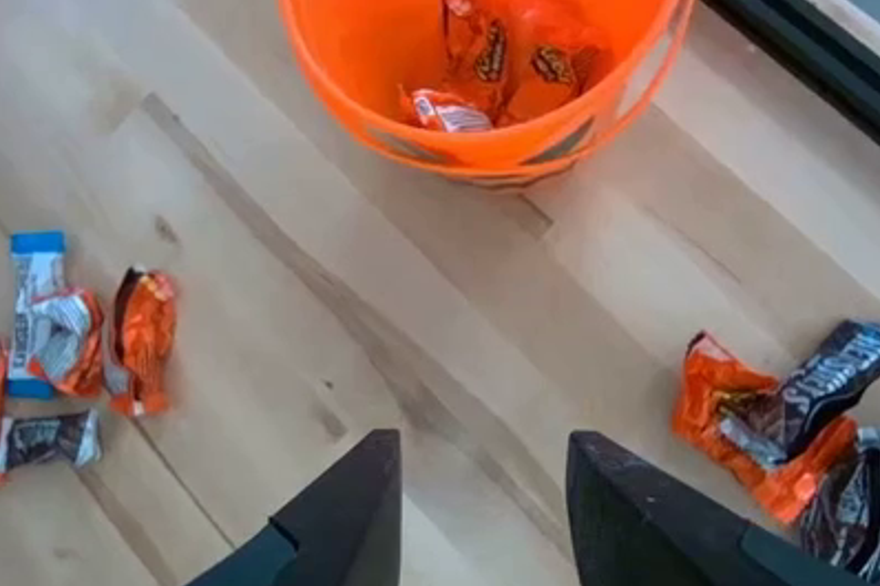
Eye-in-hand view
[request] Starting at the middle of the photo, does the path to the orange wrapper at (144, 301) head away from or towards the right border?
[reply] away from
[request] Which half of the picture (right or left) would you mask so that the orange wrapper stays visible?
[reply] right
